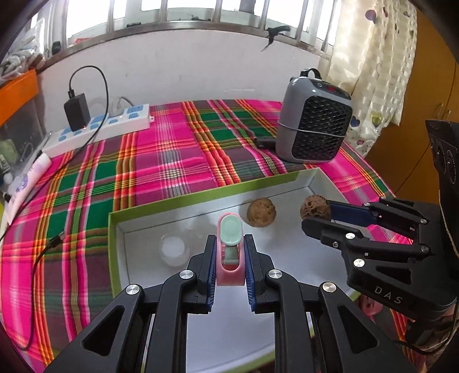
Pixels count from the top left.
The small pink case near column 230, row 275 is the target. Does the white power strip need to go farther from the camera or closer to it to reach it? Answer with one word. Answer: Closer.
is the pale green oval lid too wide for a gripper opening of 3 centimeters? (yes/no) Answer: No.
From the camera's point of view, does the pale green oval lid need to move closer or farther to get to the white power strip? Answer: Farther.
I need the white power strip at the small pink case near column 230, row 275. Do I move it left or right in the picture? Answer: Right.
The white power strip is the target. Which way does the pale green oval lid have to move in the image to reach it, right or left? Answer: Left.
Up or down in the image: which way must the pale green oval lid move to reach the white power strip? Answer: Up.
Relative to the photo, should the white power strip be pushed down or up so it arrives at the small pink case near column 230, row 275? Answer: Down.
